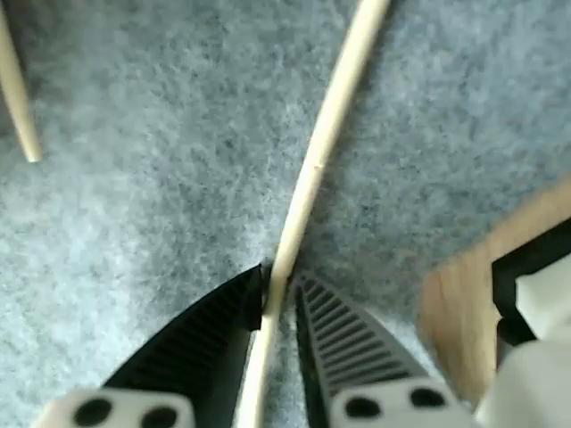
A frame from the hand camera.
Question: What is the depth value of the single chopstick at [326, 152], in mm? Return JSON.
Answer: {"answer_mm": 115}

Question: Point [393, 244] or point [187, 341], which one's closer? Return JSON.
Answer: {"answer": "point [187, 341]"}

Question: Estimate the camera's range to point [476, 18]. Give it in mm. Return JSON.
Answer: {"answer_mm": 99}

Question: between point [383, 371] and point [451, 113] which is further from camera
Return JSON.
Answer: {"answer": "point [451, 113]"}

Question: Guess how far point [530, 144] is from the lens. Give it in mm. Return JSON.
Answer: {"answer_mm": 109}

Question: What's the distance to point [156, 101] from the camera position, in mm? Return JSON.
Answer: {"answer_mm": 117}

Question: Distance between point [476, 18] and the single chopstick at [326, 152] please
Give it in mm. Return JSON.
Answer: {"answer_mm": 49}

